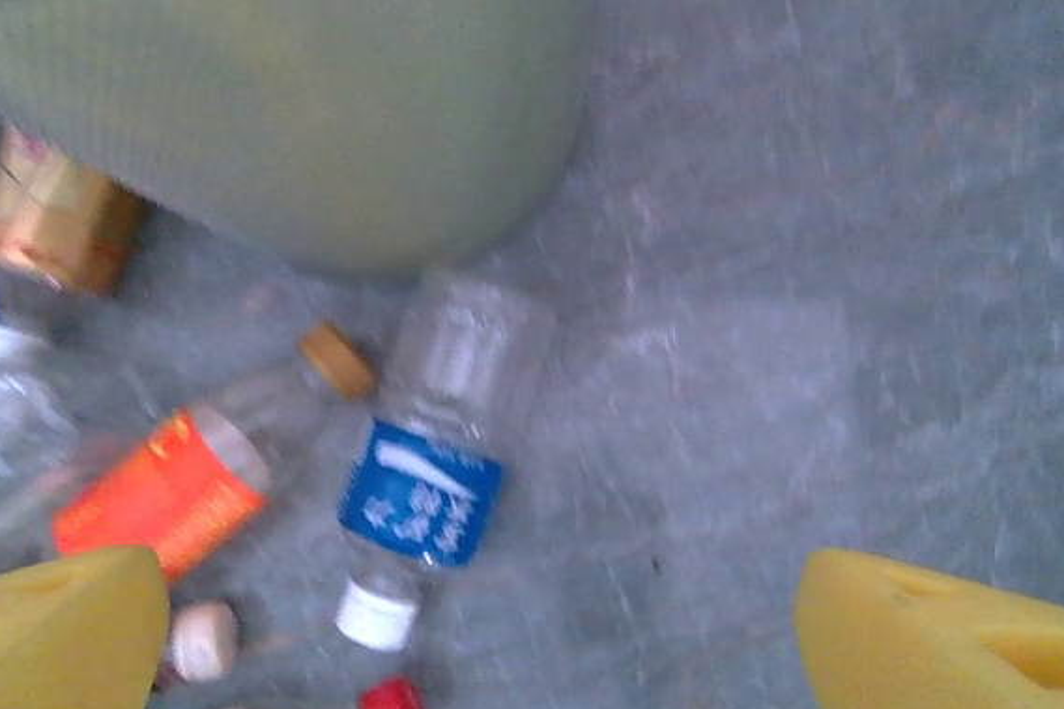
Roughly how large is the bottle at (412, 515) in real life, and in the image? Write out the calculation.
Actual size: about 15.9 cm
Edge pixels: (368, 647), (491, 284)
Apparent size = sqrt((491 - 368)^2 + (647 - 284)^2) = 383 px
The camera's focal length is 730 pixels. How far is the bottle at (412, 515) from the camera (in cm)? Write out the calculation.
Distance from the camera = focal length * actual size / apparent size = 730 * 15.9 / 383 = 30.3 cm
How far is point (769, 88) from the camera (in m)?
0.373
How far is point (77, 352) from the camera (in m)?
0.398
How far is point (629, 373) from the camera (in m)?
0.351
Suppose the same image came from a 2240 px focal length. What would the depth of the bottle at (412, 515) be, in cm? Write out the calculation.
Distance from the camera = focal length * actual size / apparent size = 2240 * 15.9 / 383 = 93.0 cm
